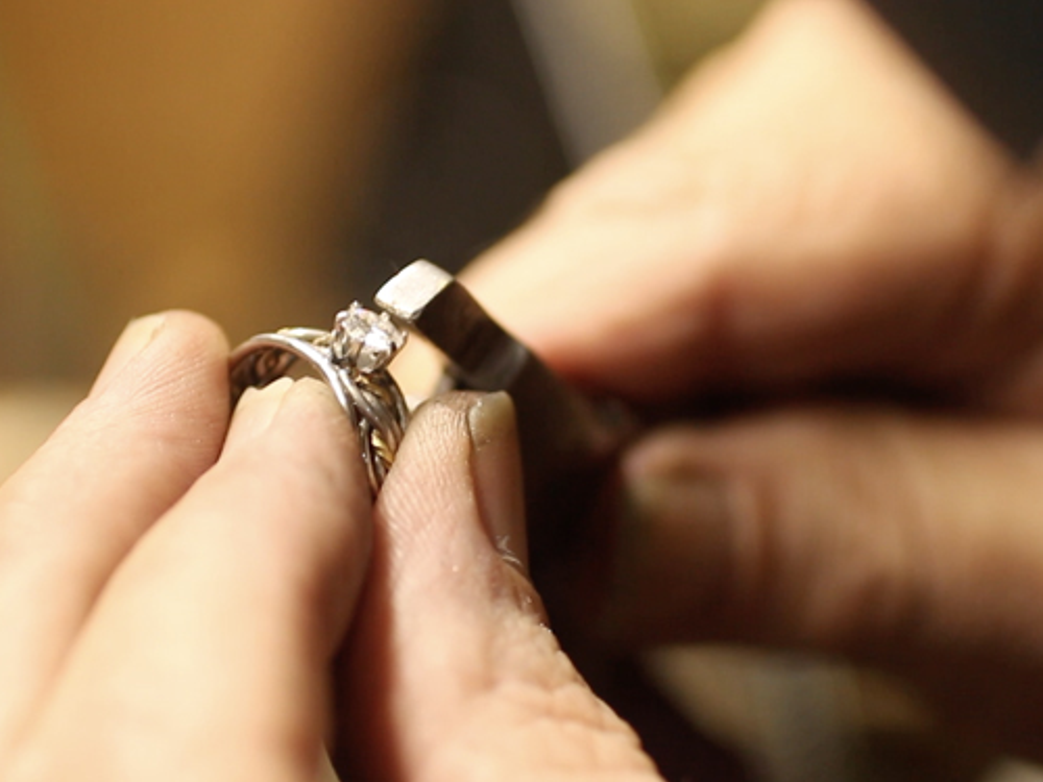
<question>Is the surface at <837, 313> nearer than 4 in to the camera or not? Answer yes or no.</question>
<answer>No</answer>
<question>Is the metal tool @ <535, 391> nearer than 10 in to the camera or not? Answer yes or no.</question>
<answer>Yes</answer>
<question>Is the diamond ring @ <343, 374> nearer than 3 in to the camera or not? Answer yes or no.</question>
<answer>No</answer>
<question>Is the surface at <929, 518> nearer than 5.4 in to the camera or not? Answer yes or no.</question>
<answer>No</answer>
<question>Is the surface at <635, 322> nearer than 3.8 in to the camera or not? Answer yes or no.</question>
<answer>No</answer>
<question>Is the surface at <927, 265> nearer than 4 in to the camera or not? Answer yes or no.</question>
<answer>No</answer>
